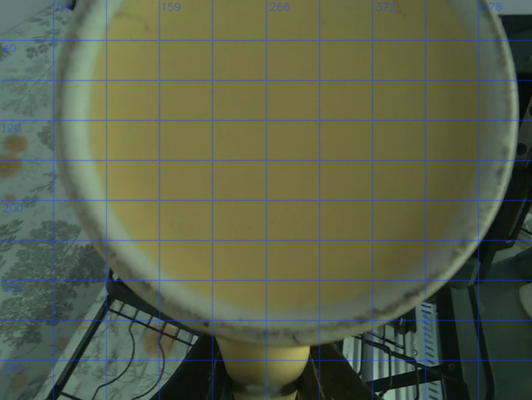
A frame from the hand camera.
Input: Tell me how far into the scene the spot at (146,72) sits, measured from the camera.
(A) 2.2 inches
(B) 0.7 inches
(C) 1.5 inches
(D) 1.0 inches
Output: (A)
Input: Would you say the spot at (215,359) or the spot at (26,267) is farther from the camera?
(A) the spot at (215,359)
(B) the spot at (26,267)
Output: (B)
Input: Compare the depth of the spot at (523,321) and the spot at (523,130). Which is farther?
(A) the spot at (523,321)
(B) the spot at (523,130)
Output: (A)
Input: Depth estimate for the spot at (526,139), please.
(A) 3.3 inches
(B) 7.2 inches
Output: (B)
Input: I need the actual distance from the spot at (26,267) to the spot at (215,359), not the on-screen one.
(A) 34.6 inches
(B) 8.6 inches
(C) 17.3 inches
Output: (C)
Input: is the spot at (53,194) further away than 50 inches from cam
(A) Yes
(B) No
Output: (B)
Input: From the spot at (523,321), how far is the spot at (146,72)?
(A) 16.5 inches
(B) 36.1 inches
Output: (B)
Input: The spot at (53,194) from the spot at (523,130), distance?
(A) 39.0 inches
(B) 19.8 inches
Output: (B)
